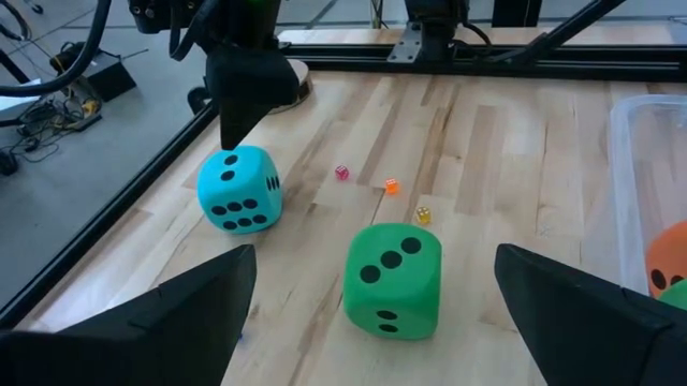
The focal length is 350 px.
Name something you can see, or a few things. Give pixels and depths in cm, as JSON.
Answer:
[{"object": "green die", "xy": [394, 280], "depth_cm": 27.4}]

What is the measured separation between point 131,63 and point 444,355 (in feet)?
13.048

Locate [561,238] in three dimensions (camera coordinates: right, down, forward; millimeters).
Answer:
(224, 44, 359)

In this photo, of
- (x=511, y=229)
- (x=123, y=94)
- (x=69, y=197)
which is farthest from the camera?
(x=123, y=94)

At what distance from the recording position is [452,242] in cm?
37.8

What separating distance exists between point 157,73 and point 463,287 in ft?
11.440

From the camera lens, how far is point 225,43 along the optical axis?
0.254 metres

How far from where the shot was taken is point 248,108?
0.291 m

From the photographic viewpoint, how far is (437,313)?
11.00 inches

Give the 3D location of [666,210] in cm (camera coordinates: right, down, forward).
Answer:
(33.1, 1.5, 35.7)

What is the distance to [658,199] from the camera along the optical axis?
0.366 m

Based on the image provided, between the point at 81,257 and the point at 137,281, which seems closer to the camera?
the point at 137,281

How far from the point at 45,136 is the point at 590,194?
3.508 m

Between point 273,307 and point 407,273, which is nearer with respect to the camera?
point 407,273

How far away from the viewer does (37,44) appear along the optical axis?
3403 millimetres

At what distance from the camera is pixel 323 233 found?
1.372 ft

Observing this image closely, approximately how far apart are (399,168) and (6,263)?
233.9 centimetres

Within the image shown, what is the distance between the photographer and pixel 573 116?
0.480 metres
